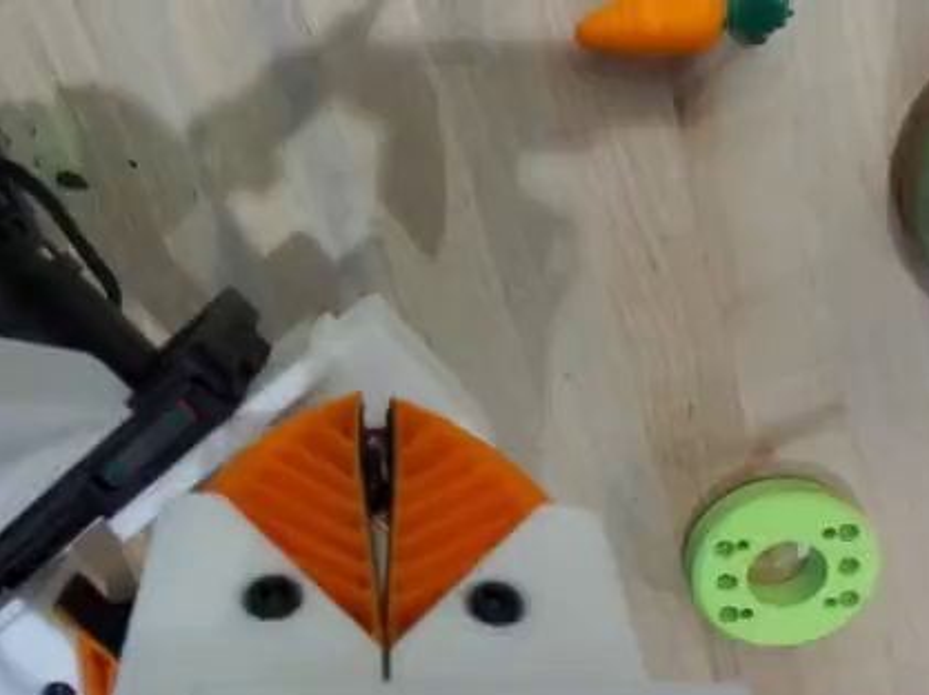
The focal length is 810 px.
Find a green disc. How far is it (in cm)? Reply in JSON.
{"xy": [781, 547], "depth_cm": 41.4}
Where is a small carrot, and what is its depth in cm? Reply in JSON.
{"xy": [652, 34], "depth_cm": 31.6}
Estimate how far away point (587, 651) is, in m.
0.109
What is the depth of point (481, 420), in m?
0.231
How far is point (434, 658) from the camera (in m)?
0.108
